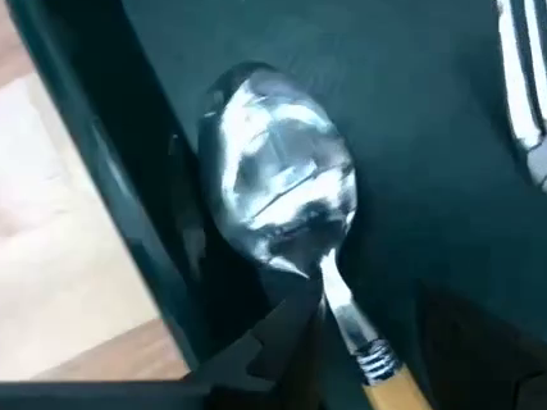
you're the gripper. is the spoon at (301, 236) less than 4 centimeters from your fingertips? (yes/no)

Yes

